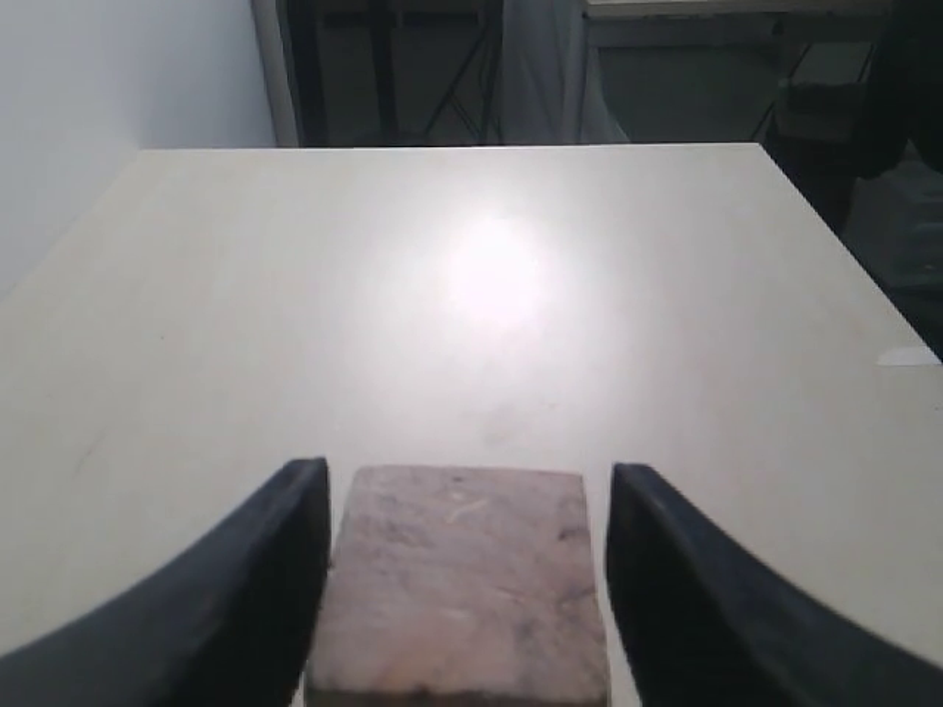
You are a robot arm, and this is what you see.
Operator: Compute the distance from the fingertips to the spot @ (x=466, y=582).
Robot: 20 mm.
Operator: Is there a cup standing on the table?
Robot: No, there is no cup on the table.
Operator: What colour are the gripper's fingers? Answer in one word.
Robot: Black
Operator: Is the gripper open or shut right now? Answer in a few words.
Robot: Open, fingers apart
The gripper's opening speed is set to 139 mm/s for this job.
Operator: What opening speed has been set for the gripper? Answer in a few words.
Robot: 139 mm/s
